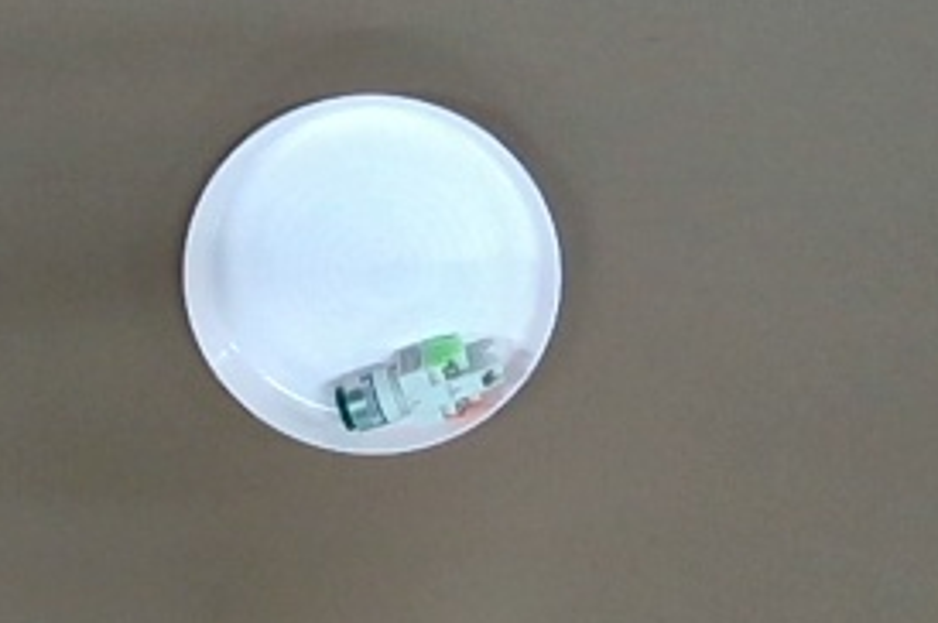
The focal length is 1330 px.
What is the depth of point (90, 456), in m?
0.696
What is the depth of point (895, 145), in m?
0.639
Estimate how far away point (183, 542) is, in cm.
70.8
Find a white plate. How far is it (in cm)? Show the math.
Location: (371, 227)
Edge pixels: (186, 275), (559, 275)
Apparent span = 559 - 186 = 373 px
Actual span ≈ 18.3 cm
Depth = focal length * actual span / apparent span = 1330 * 18.3 / 373 = 65.3 cm
